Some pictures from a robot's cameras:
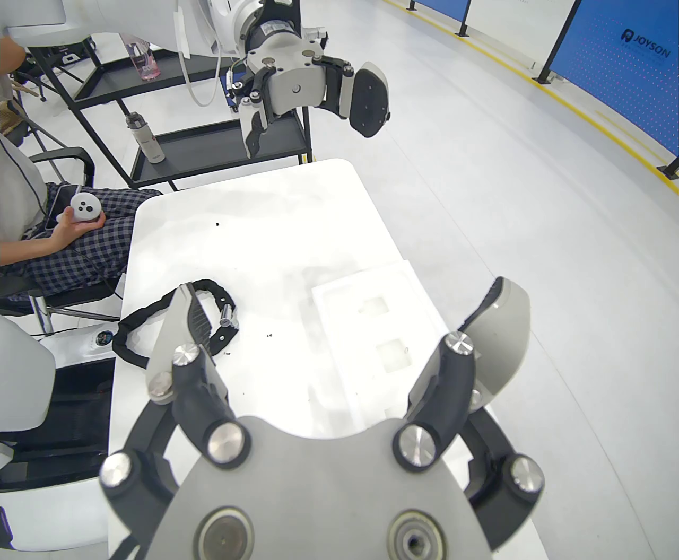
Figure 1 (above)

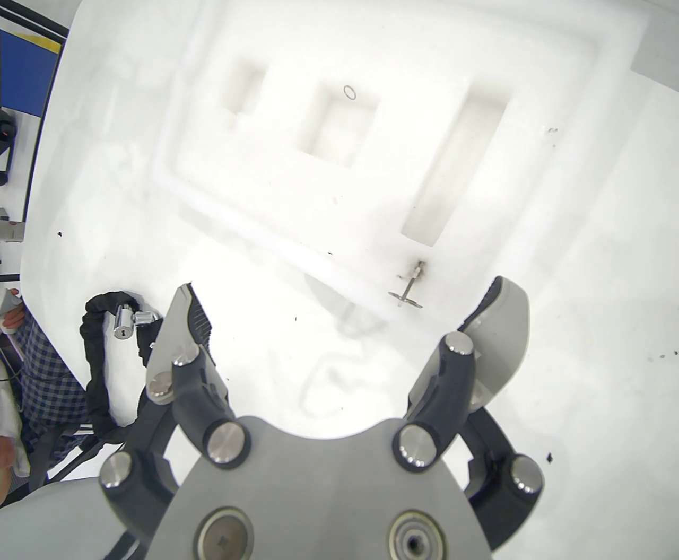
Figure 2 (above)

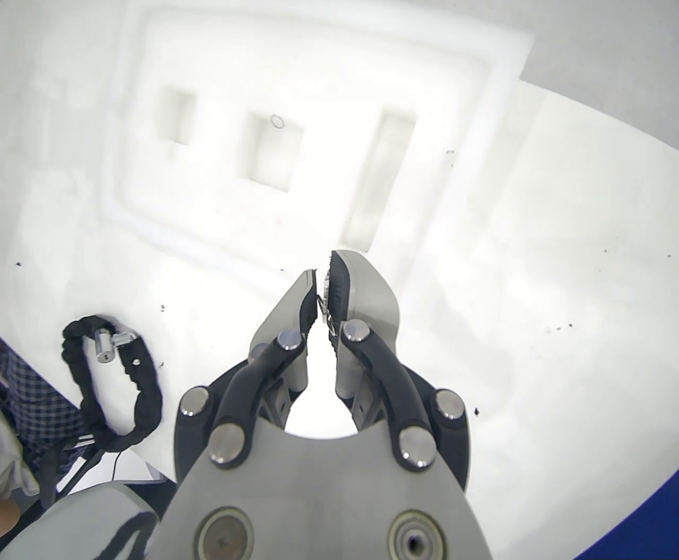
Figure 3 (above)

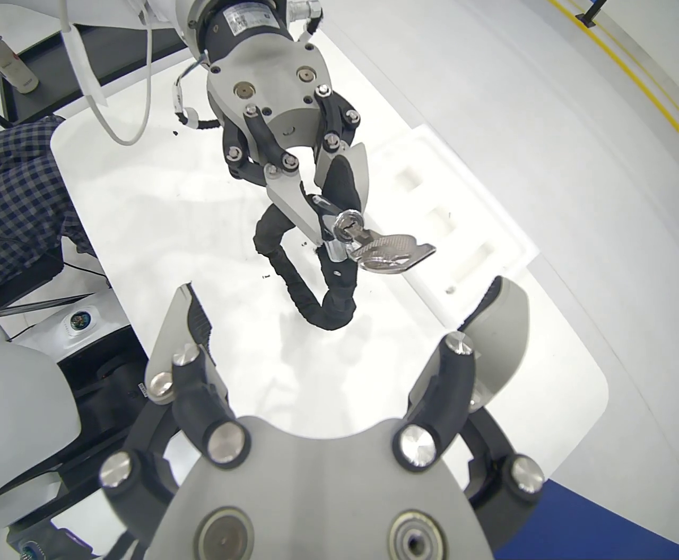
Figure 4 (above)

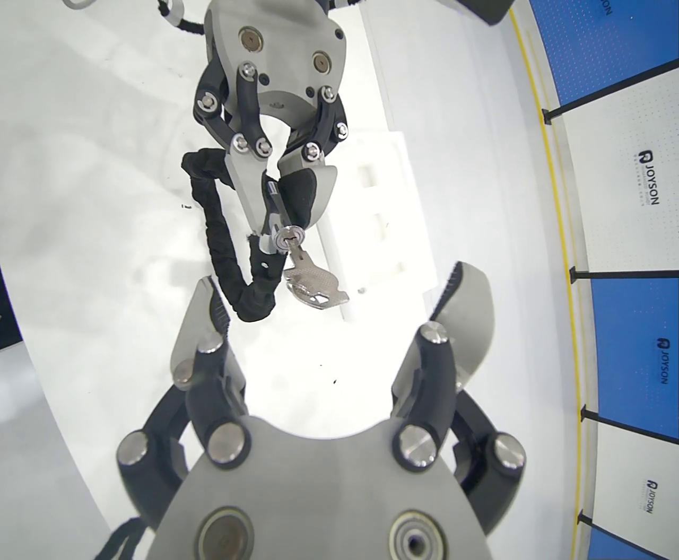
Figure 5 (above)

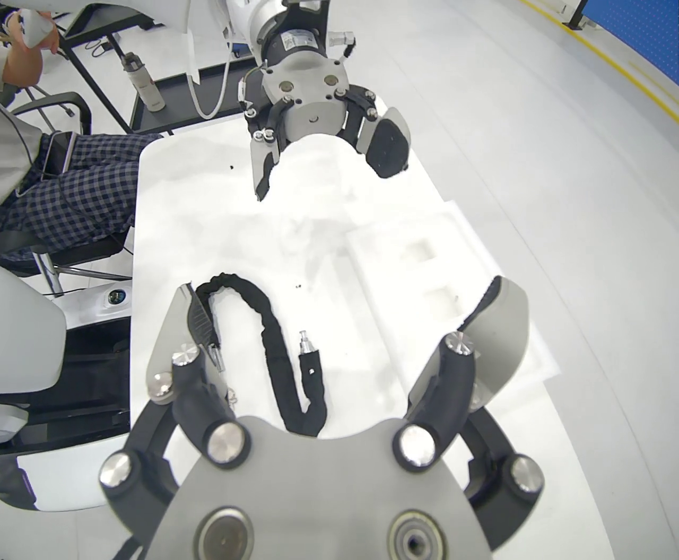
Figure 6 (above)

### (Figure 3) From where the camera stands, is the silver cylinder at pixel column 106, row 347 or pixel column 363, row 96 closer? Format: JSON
{"value": "pixel column 363, row 96"}

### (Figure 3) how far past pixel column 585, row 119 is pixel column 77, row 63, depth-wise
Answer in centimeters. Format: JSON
{"value_cm": 10.4}

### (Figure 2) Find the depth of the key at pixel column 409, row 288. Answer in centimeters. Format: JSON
{"value_cm": 15.7}

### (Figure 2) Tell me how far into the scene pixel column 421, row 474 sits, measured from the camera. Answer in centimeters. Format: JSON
{"value_cm": 5.4}

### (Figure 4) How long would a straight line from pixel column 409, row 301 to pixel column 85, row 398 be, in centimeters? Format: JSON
{"value_cm": 79.7}

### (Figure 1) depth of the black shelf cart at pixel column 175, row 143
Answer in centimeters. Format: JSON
{"value_cm": 109.4}

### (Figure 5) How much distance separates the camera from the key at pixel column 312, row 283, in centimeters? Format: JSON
{"value_cm": 14.8}

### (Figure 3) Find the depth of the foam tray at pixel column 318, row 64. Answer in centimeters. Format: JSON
{"value_cm": 16.3}

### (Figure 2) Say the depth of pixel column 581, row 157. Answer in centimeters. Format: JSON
{"value_cm": 12.0}

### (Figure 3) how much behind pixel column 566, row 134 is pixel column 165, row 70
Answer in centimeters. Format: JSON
{"value_cm": 4.0}

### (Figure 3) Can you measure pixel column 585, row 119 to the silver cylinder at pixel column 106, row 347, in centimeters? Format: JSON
{"value_cm": 49.3}

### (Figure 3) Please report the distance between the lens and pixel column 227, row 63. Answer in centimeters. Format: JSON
{"value_cm": 18.1}

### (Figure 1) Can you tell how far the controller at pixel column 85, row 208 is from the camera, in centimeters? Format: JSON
{"value_cm": 62.3}

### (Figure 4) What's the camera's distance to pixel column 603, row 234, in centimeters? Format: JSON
{"value_cm": 117.7}

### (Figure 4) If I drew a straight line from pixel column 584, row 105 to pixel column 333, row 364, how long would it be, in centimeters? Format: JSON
{"value_cm": 220.5}

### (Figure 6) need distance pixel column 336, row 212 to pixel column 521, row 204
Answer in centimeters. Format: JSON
{"value_cm": 117.7}

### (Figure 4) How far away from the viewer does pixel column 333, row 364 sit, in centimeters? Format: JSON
{"value_cm": 38.6}

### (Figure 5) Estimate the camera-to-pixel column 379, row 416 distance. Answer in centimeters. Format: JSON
{"value_cm": 48.3}

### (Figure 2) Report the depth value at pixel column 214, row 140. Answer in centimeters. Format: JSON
{"value_cm": 21.2}

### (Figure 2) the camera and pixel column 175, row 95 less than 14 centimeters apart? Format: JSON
{"value": false}

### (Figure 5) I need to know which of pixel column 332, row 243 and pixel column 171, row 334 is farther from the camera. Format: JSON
{"value": "pixel column 332, row 243"}

